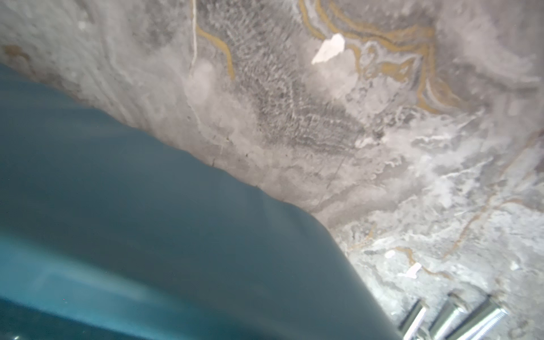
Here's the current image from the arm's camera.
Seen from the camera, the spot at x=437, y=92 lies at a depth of 7.7 cm.
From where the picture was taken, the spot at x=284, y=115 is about 7.9 cm away.
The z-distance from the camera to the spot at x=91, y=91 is 7.4 cm.
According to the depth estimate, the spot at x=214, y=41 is 7.0 cm from the camera.
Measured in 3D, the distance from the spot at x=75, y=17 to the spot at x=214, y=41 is 4.8 cm.
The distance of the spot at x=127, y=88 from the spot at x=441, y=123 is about 13.0 cm.
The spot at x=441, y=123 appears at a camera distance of 8.2 cm.
